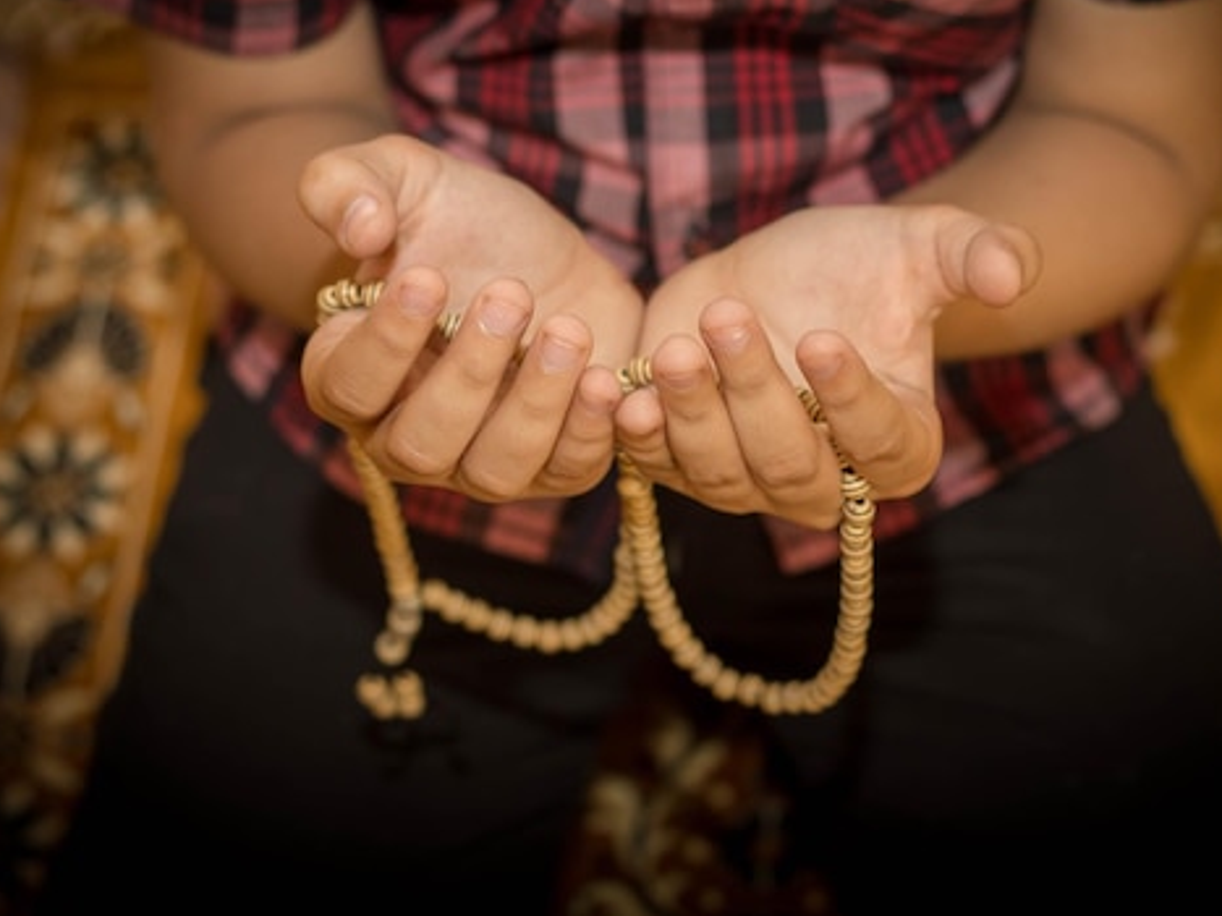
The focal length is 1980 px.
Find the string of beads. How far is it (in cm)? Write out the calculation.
Pixel: (616, 600)
Edge pixels: (375, 543), (867, 626)
Apparent size = sqrt((867 - 375)**2 + (626 - 543)**2) = 499 px
True size ~ 14.5 cm
Depth = focal length * true size / apparent size = 1980 * 14.5 / 499 = 57.5 cm
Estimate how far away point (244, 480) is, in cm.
68.0
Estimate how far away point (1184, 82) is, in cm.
60.8
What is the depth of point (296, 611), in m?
0.657
